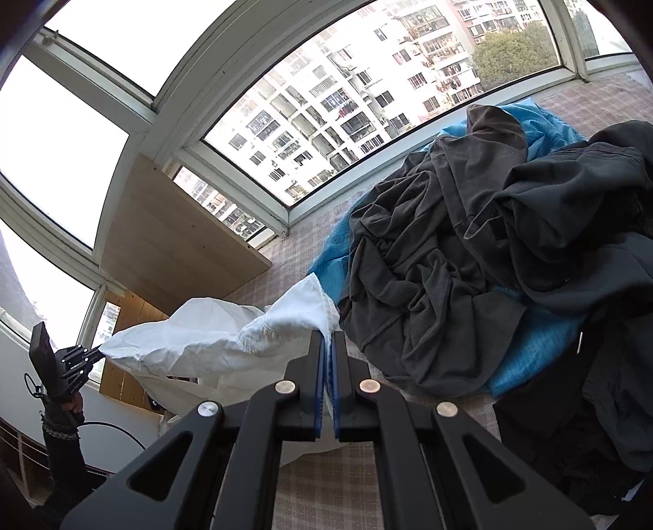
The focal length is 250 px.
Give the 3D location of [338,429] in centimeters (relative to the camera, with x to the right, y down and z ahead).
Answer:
(0.3, 4.7, 6.4)

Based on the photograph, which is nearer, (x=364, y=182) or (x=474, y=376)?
(x=474, y=376)

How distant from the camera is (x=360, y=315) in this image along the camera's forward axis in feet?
1.056

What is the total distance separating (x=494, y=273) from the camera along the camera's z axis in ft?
0.654

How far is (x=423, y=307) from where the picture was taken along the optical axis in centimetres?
25.9

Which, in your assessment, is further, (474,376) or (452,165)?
(452,165)

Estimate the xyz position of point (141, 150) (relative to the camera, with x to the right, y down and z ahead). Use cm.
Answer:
(-37.9, -25.0, 36.5)

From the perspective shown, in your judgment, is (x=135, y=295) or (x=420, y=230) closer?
(x=420, y=230)

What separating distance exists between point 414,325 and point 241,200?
0.443 m

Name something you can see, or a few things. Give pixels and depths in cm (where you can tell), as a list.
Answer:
- blue garment (531, 367): 16.3 cm
- hem (310, 302)

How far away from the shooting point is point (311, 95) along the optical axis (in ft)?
1.294

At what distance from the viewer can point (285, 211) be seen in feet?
1.979

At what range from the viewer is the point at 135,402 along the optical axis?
0.615m

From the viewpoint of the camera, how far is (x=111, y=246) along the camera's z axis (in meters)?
0.543

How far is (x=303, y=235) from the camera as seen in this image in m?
0.559

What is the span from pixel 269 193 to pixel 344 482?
0.590 meters

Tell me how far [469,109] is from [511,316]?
31.0 cm

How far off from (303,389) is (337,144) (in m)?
0.513
